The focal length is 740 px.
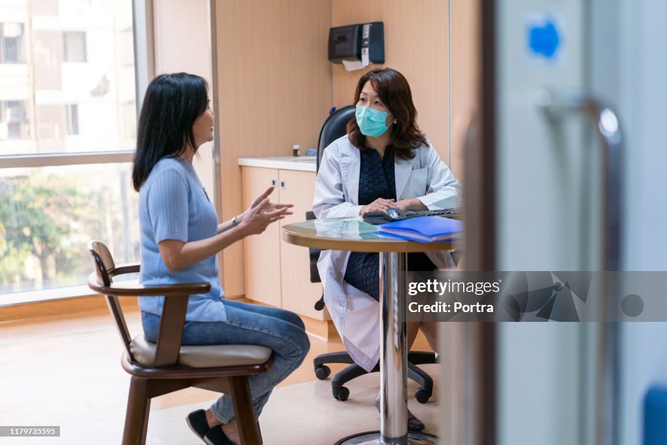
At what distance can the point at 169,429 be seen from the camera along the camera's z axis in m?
2.59

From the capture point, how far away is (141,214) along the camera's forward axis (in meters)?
2.01

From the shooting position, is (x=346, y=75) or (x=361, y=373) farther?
(x=346, y=75)

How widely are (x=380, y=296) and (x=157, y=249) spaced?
0.67m

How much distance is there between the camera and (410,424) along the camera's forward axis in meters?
2.54

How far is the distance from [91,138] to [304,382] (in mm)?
2213

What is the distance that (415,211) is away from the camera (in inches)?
93.3

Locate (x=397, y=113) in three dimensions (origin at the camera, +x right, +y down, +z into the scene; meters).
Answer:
(0.23, -0.39, 2.66)

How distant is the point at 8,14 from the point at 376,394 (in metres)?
2.91

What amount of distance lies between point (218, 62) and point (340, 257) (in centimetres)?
190

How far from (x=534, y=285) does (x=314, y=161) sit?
329 centimetres

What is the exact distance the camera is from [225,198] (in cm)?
422

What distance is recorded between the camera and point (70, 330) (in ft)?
12.8

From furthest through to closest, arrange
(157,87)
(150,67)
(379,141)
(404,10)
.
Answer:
(150,67) > (404,10) > (379,141) > (157,87)

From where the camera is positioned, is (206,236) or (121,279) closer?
(206,236)

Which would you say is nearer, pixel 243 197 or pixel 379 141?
pixel 379 141

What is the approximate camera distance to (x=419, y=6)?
146 inches

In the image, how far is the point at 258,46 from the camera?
13.9 ft

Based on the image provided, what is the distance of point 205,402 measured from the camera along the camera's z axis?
2842mm

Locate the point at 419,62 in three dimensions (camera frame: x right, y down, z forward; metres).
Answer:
(0.43, -0.81, 3.74)

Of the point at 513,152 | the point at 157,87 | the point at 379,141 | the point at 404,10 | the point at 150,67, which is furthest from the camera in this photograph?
the point at 150,67

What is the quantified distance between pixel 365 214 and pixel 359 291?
516 millimetres

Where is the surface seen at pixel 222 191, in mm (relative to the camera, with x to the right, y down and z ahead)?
(-629, -177, 4211)
